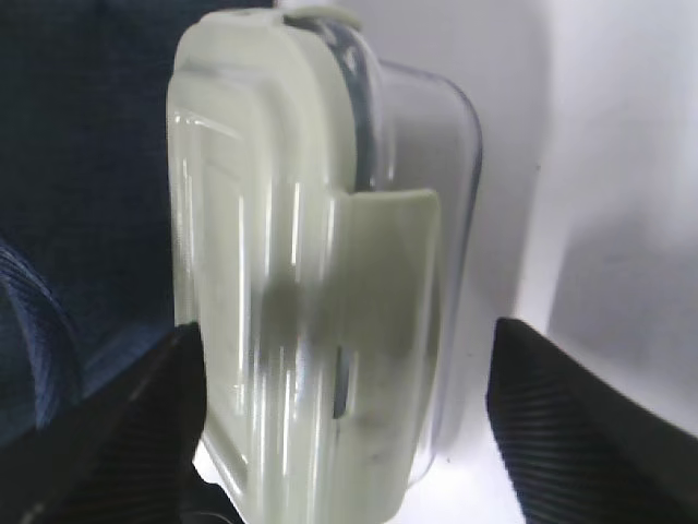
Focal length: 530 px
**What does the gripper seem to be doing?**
Picking up or placing a lidded container

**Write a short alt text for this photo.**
A clear plastic container with a pale green lid sits between two dark gripper fingers, next to dark blue fabric.

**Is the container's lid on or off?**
The lid is on the container.

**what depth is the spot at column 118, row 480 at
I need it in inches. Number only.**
3.0

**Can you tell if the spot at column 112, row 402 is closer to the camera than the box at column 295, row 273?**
Yes.

